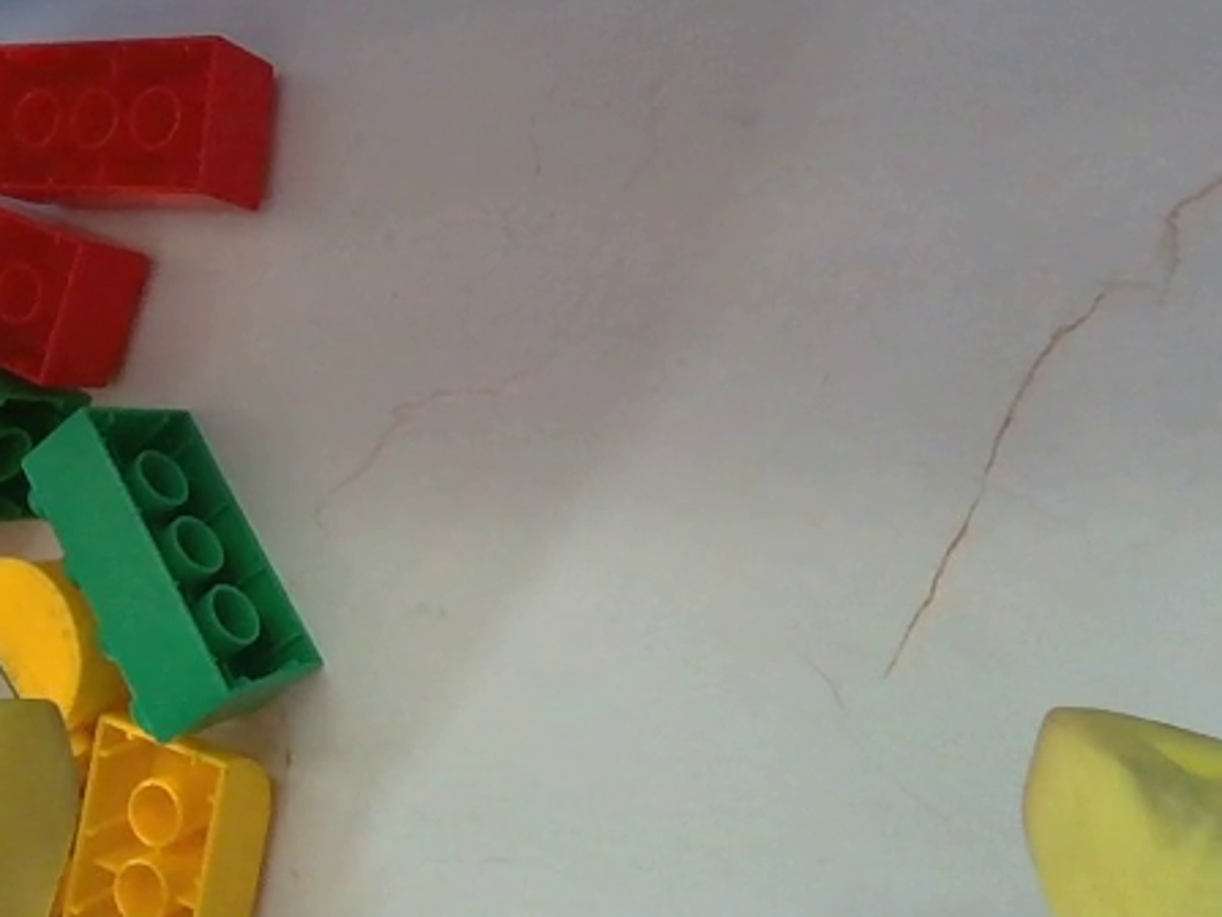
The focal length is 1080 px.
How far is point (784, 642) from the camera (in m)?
0.187
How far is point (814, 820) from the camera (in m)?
0.184
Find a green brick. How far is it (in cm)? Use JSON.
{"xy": [205, 639], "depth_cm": 20.3}
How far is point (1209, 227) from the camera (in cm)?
16.7
